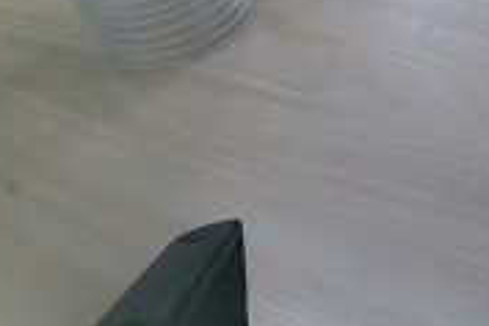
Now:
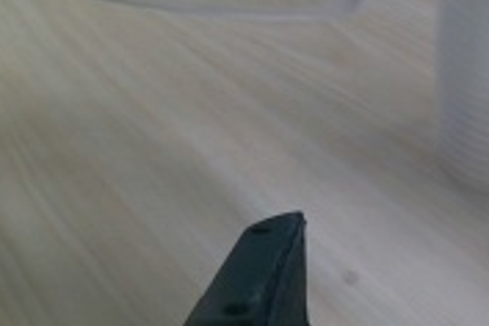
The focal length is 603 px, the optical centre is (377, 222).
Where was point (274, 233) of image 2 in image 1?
on the gripper
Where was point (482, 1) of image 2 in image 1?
out of view
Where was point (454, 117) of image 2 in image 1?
[83, 3]
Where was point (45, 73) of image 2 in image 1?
out of view
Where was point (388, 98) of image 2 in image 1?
[59, 14]
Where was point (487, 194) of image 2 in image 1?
[151, 72]
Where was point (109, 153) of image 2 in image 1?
out of view
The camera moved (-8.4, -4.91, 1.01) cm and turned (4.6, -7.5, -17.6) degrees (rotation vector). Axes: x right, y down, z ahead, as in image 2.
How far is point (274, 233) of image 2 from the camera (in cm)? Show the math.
In image 1: it moves with the camera, so can't triangulate
Depth ≈ 9.4 cm
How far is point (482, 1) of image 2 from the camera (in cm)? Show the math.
In image 1: out of view, so can't triangulate
Depth ≈ 19.7 cm
